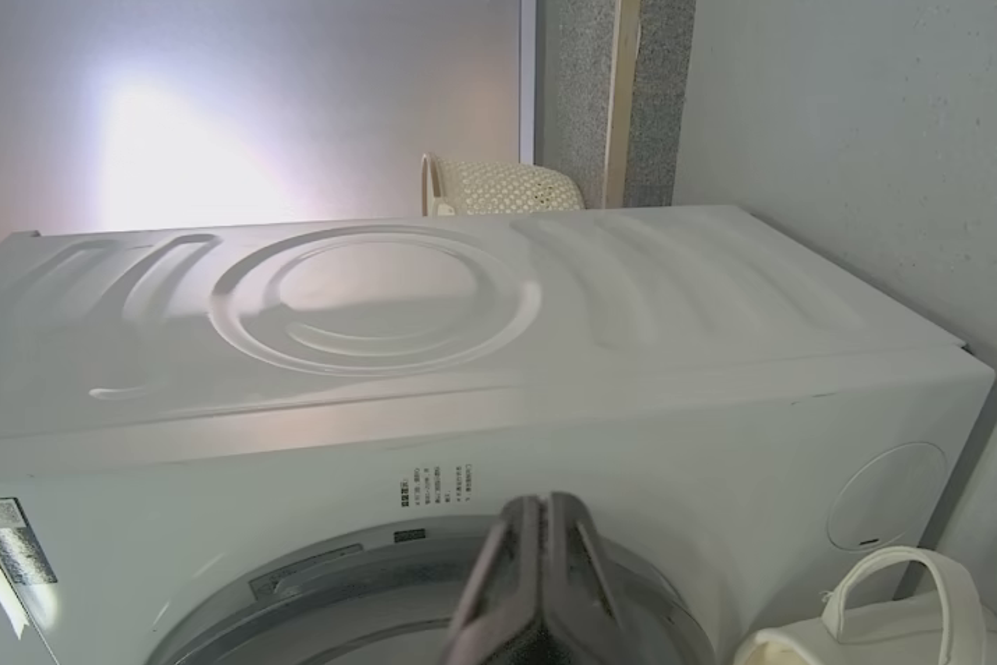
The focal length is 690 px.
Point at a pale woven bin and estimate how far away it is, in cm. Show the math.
Location: (470, 186)
Edges: (421, 184), (573, 184)
Apparent size = 573 - 421 = 152 px
Actual size ~ 21.1 cm
Depth = focal length * actual size / apparent size = 690 * 21.1 / 152 = 95.8 cm
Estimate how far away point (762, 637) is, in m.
0.503
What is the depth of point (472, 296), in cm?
56.3
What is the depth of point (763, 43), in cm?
72.7
